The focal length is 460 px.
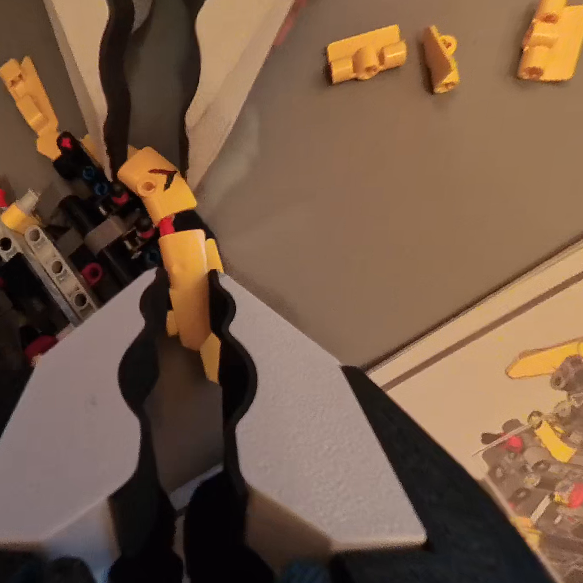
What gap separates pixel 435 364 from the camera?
0.162m

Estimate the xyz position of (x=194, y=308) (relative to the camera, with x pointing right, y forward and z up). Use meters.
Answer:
(-0.032, 0.140, -0.006)

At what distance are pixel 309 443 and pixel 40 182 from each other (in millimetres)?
168

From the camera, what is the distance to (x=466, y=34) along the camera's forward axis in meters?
0.180

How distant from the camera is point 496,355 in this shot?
0.161m

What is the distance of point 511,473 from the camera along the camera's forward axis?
6.11 inches

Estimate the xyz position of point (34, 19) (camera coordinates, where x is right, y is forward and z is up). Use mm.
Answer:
(-116, 193, 120)

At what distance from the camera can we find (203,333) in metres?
0.140

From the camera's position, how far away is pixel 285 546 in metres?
0.066

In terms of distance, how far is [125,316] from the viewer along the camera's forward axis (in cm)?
10.3

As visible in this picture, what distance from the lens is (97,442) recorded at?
0.232ft

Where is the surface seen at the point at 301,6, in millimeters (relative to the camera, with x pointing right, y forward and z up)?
(0, 168, 95)

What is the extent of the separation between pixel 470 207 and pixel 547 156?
27 millimetres

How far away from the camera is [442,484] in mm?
76
